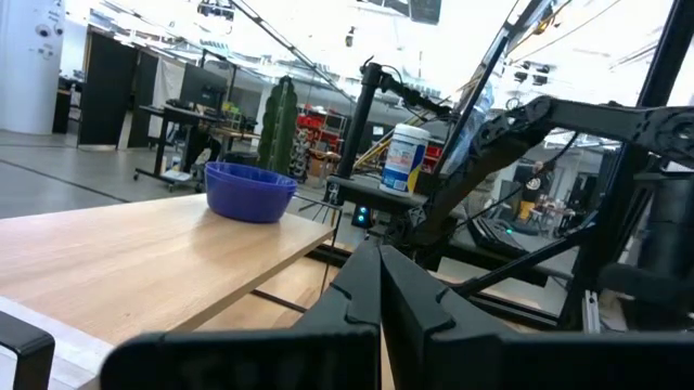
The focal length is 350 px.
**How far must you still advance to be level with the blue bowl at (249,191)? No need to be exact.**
12 in.

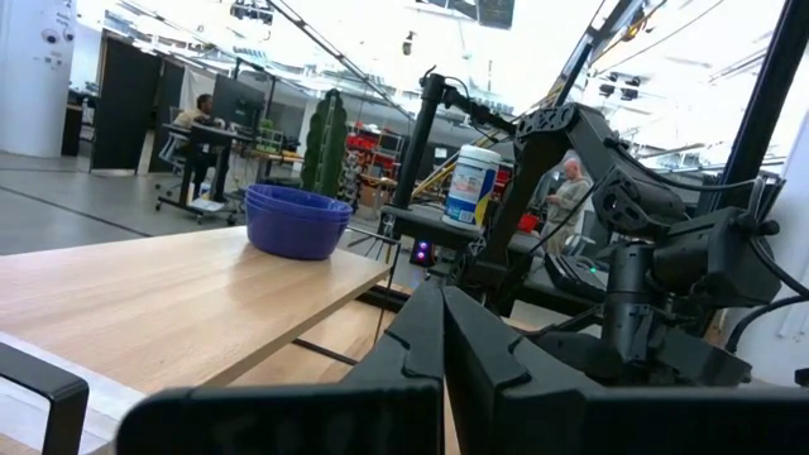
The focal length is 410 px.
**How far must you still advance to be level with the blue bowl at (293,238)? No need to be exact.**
12 in.

